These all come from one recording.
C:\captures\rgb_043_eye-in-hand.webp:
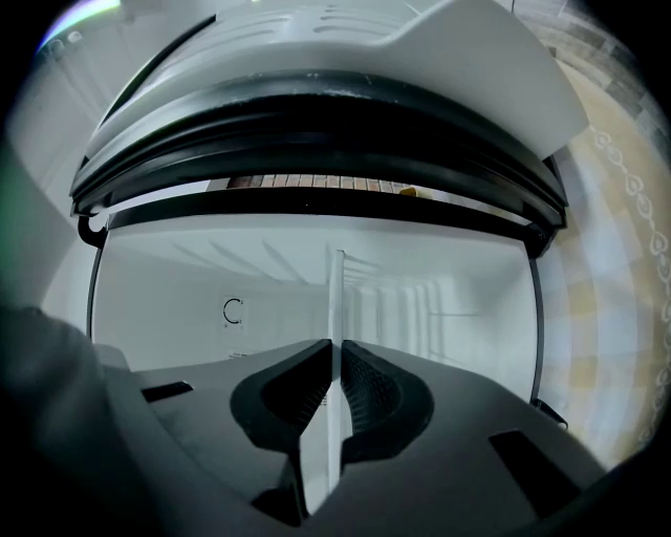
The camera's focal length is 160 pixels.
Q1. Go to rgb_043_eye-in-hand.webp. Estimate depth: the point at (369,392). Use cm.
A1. 7.1 centimeters

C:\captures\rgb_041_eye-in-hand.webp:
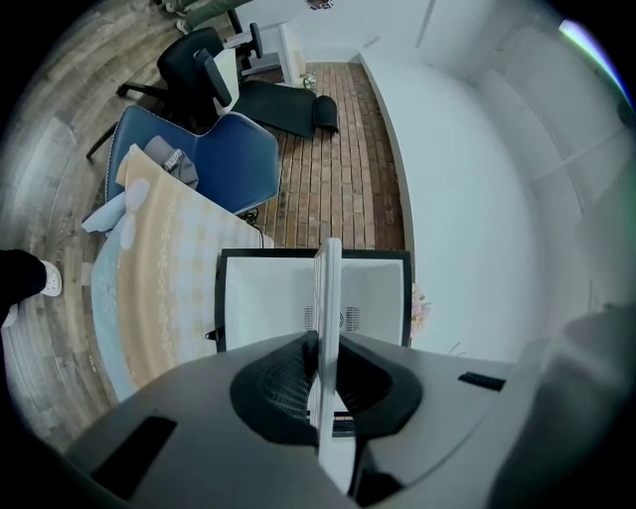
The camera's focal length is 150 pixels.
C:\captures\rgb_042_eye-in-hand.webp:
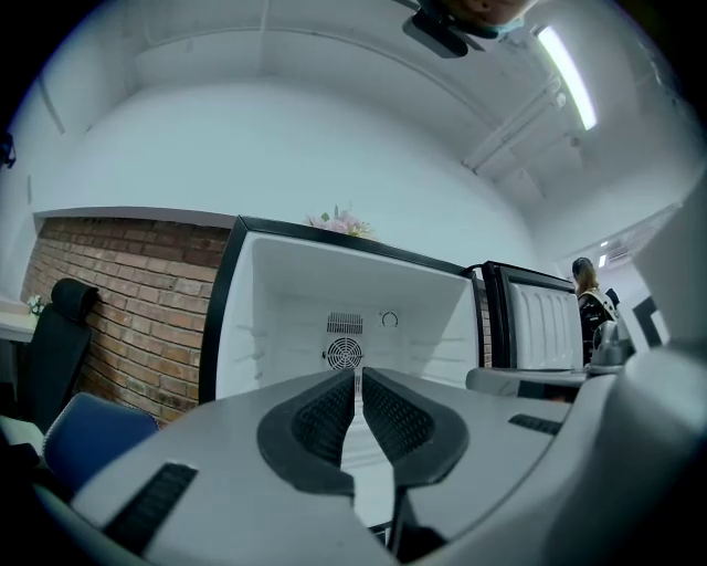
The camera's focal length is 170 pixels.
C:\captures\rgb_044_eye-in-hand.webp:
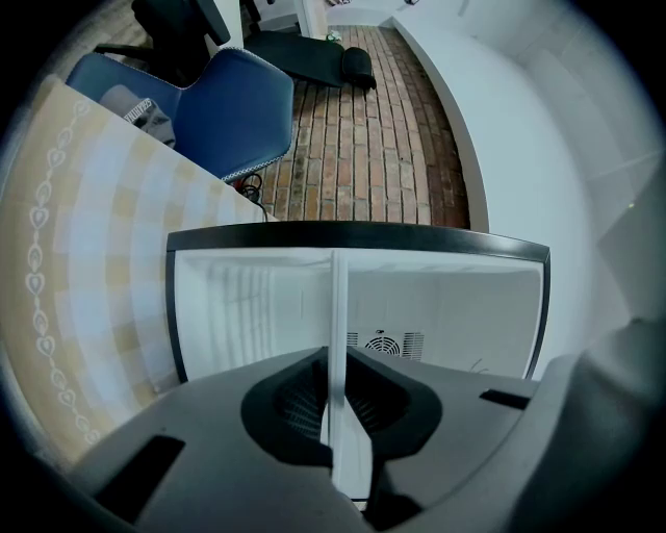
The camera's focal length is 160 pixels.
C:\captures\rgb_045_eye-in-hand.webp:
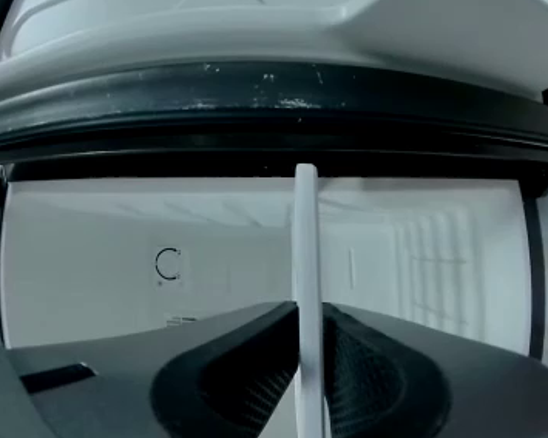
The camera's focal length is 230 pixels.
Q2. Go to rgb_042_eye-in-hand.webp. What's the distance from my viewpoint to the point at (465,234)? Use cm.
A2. 89.1 centimeters

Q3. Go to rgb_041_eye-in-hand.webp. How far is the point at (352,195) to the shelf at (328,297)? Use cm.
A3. 82.2 centimeters

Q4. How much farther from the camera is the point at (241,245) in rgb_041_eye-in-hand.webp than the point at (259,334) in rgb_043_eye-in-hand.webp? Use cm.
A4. 22.8 centimeters

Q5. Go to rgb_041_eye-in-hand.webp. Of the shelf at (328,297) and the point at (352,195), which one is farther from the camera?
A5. the point at (352,195)

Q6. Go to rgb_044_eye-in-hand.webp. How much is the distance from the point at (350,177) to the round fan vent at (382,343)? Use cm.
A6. 55.6 centimeters

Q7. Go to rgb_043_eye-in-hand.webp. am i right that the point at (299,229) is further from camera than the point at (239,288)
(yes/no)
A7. no

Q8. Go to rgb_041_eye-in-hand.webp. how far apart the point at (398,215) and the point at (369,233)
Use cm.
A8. 21.4 centimeters

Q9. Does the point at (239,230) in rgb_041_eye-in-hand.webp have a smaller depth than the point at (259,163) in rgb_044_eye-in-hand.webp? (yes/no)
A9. no

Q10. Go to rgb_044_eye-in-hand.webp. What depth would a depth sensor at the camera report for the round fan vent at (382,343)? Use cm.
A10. 31.7 centimeters

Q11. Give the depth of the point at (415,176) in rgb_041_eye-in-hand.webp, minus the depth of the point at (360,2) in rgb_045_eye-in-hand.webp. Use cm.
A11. 59.2 centimeters

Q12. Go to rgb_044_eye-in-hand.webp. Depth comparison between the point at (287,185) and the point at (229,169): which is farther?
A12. the point at (287,185)

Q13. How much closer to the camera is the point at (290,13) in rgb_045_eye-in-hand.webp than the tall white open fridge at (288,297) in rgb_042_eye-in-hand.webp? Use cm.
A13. 31.1 centimeters

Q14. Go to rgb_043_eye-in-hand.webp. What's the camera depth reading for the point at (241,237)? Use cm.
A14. 9.4 centimeters

